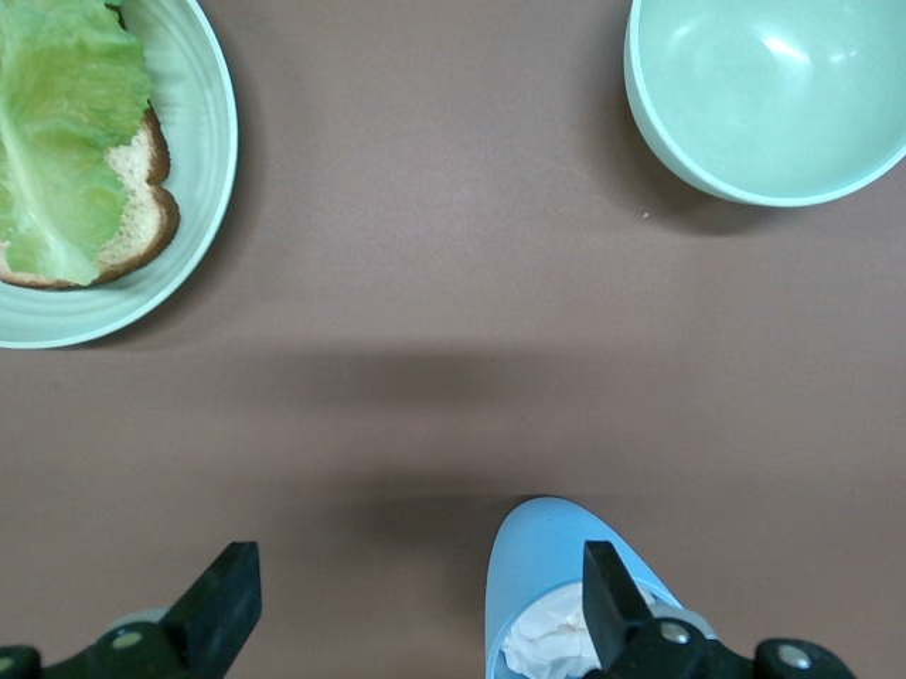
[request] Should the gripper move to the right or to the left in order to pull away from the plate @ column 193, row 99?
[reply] Right.
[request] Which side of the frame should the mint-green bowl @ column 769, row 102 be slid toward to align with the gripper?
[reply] Left.
